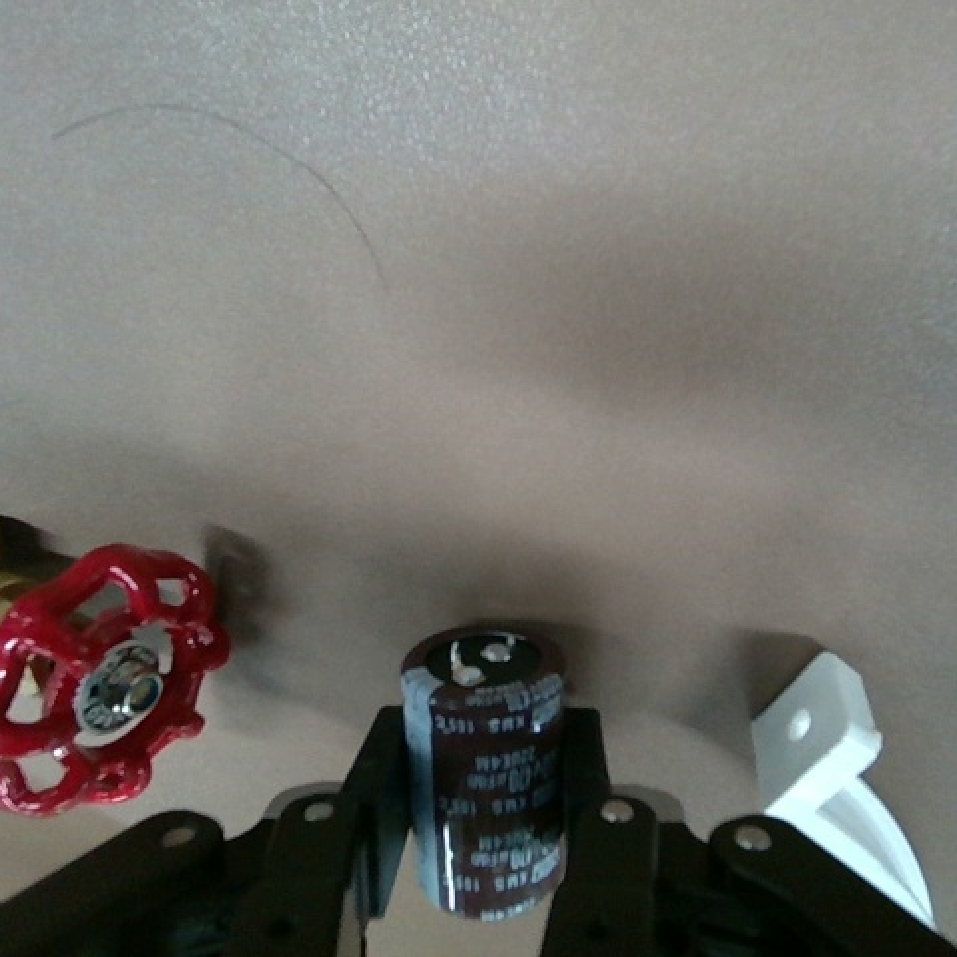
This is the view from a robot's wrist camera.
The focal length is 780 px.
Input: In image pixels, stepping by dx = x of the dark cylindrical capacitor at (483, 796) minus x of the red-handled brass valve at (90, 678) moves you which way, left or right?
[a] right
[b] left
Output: [a]
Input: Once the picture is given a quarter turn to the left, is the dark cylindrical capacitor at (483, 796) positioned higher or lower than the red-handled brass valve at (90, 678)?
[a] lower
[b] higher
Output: [b]
